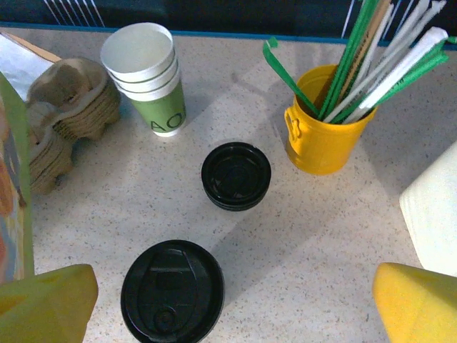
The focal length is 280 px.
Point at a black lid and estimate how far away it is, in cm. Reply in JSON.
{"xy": [172, 296], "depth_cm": 22.2}
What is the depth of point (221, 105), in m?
0.47
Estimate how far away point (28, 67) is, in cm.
49.6
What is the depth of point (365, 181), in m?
0.39
